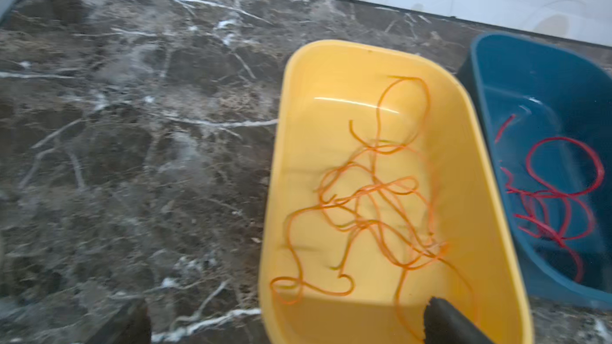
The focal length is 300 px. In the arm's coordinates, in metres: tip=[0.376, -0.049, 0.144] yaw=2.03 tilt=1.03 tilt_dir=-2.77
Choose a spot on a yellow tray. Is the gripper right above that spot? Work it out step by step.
Yellow tray: at (342, 342)
Going straight down, the gripper lands at: (266, 331)
Error right in the image: about 0.059 m
Error up in the image: about -0.004 m
Image right, in the arm's axes = (cos(yaw), sin(yaw)) = (cos(2.03), sin(2.03)) = (-0.443, 0.896)
Image up, in the arm's axes = (-sin(yaw), cos(yaw)) = (-0.896, -0.443)
Move = error right * image right + error up * image up = 0.059 * (-0.443, 0.896) + (-0.004) * (-0.896, -0.443) = (-0.023, 0.055) m
Goal = tip + move = (0.376, -0.049) + (-0.023, 0.055) = (0.353, 0.006) m
Distance to move = sqrt((-0.023)^2 + 0.055^2) = 0.060 m
Lined up (within 0.02 m)? 0.060 >= 0.02, so no
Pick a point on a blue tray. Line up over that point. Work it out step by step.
Blue tray: at (591, 117)
Going straight down, the gripper lands at: (266, 331)
Error right in the image: about 0.344 m
Error up in the image: about 0.184 m
Image right, in the arm's axes = (cos(yaw), sin(yaw)) = (cos(2.03), sin(2.03)) = (-0.443, 0.896)
Image up, in the arm's axes = (-sin(yaw), cos(yaw)) = (-0.896, -0.443)
Move = error right * image right + error up * image up = 0.344 * (-0.443, 0.896) + 0.184 * (-0.896, -0.443) = (-0.317, 0.227) m
Goal = tip + move = (0.376, -0.049) + (-0.317, 0.227) = (0.059, 0.178) m
Distance to move = sqrt((-0.317)^2 + 0.227^2) = 0.390 m
Already lined up (within 0.02 m)? 0.390 >= 0.02, so no
